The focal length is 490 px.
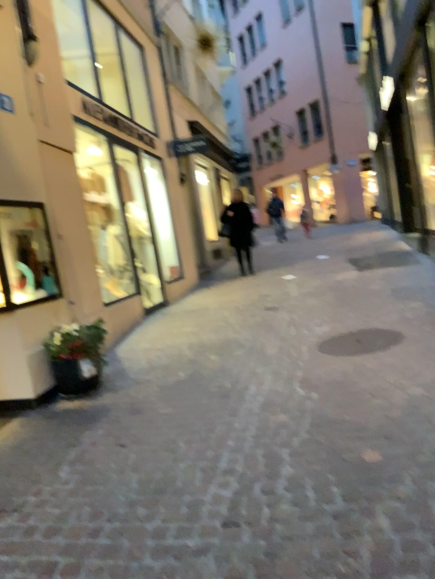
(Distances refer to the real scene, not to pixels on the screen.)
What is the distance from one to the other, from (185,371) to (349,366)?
1422mm

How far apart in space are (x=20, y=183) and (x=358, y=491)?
365cm

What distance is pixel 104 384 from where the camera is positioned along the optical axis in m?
4.20

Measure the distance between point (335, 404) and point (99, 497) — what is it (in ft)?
4.86

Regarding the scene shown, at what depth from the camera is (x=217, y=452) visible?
2.73 meters

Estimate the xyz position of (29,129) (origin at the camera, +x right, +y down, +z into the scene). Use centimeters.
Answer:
(-168, -139, 436)

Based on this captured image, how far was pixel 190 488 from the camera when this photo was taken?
242 cm

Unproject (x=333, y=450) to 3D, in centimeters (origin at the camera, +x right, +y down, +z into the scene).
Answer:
(60, 86, 250)

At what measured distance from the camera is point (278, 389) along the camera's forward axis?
138 inches

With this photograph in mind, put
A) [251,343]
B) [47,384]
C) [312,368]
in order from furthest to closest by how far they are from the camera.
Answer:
1. [251,343]
2. [47,384]
3. [312,368]

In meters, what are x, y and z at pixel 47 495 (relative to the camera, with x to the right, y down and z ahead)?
(-0.90, 1.13, 2.58)

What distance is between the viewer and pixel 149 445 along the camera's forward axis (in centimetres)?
295

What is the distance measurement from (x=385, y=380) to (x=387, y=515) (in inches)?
55.7

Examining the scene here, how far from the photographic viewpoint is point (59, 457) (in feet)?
9.82

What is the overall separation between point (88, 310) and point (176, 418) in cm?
201

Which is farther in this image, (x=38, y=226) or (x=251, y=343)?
(x=251, y=343)

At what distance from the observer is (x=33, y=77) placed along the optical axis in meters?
4.47

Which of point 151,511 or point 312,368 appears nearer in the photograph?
point 151,511

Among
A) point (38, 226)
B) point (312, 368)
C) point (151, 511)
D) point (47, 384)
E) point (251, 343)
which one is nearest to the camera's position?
point (151, 511)

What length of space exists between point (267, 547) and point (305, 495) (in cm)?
35

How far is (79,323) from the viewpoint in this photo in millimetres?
4367

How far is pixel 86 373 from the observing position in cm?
403

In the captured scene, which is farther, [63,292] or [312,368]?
[63,292]
